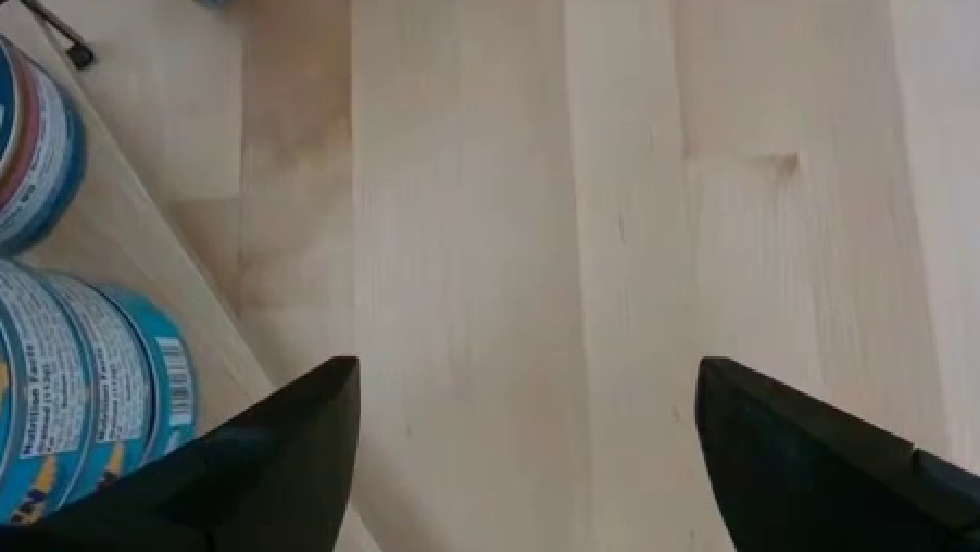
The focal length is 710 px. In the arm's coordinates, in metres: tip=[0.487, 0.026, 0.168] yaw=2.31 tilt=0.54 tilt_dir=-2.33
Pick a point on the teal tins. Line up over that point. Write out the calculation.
Teal tins: at (9, 387)
Where the gripper would land: (518, 394)
Error right in the image ≈ -0.105 m
Error up in the image ≈ 0.000 m
Image right, in the arm's axes = (cos(yaw), sin(yaw)) = (cos(2.31), sin(2.31)) = (-0.674, 0.739)
Image up, in the arm's axes = (-sin(yaw), cos(yaw)) = (-0.739, -0.674)
Move = error right × image right + error up × image up = -0.105 × (-0.674, 0.739) + 0.000 × (-0.739, -0.674) = (0.071, -0.078) m
Target = tip + move = (0.487, 0.026) + (0.071, -0.078) = (0.558, -0.052) m
Length of the move = √(0.071² + (-0.078)²) = 0.105 m
Lined up before the move (within 0.02 m)? 0.105 ≥ 0.02, so no
